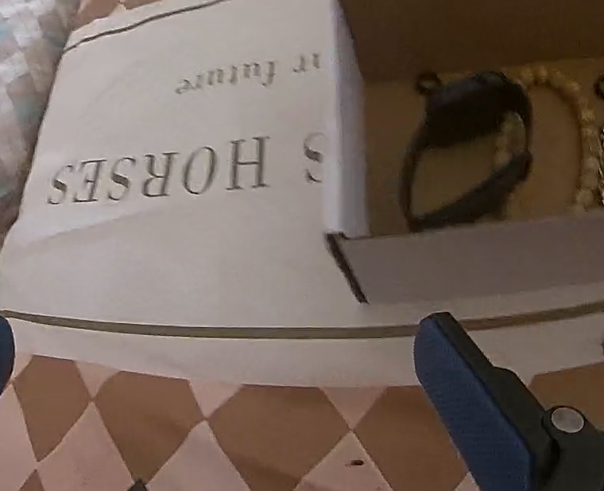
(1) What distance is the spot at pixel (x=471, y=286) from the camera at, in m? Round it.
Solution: 0.18 m from the camera.
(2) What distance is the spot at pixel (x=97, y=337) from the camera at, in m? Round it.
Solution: 0.23 m from the camera.
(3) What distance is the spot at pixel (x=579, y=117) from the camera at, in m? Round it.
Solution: 0.20 m from the camera.
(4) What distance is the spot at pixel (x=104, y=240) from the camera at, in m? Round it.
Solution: 0.25 m from the camera.
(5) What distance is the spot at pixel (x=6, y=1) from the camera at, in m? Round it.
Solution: 0.39 m from the camera.
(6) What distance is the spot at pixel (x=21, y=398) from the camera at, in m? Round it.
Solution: 0.22 m from the camera.
